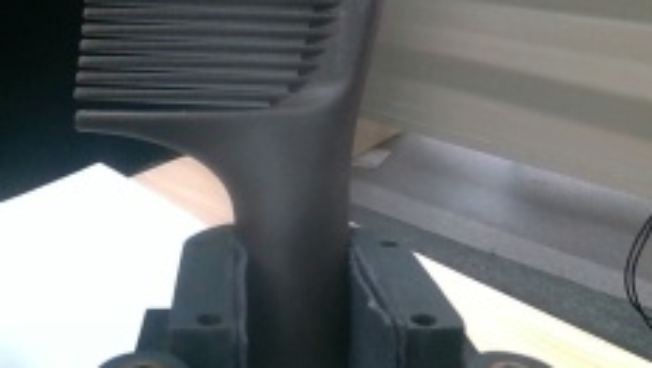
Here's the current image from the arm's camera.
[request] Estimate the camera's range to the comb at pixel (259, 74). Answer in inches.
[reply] 3.4
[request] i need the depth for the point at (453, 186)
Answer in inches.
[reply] 76.2
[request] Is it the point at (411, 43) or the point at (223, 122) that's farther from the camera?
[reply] point at (411, 43)
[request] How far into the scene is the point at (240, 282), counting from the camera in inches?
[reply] 3.2
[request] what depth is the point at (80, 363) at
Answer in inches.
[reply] 11.7
